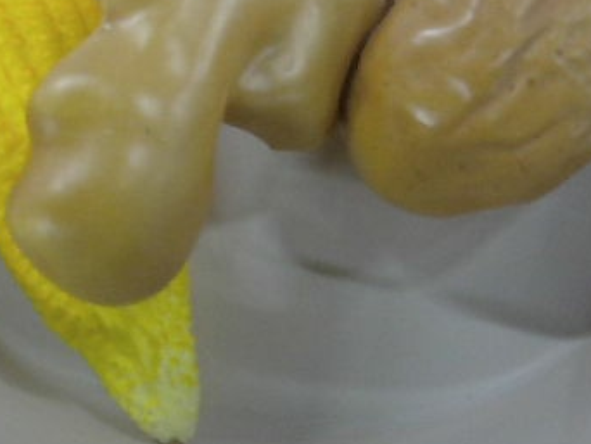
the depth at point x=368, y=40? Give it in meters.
Estimated at 0.174 meters.
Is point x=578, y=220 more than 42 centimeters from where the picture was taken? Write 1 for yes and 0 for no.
0
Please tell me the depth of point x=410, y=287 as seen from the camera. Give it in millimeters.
Close to 212 millimeters.
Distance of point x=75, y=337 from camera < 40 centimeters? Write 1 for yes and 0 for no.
1
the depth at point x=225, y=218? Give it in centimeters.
Maybe 21.6 centimeters.
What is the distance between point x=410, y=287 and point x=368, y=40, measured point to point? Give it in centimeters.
About 6.9 centimeters.
